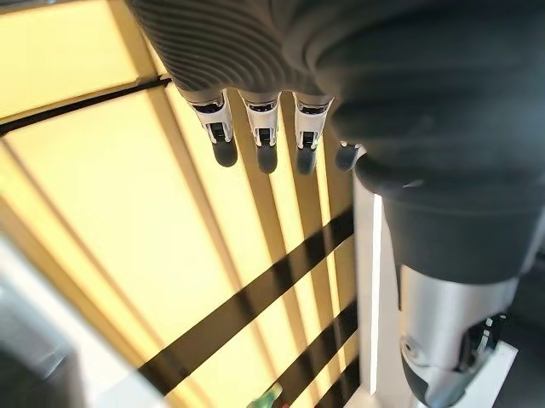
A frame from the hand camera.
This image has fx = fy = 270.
Query: distance from camera to the spot at pixel 385,72?
Result: about 5.3 cm
Query: Is the camera more than 10 cm away from the spot at pixel 289,38?
Result: no
Query: Distance from camera to the spot at pixel 352,147: does it exceed 40 cm?
Result: no
Query: Which is the closer of the two, the spot at pixel 433,314 or the spot at pixel 470,228?
Result: the spot at pixel 470,228
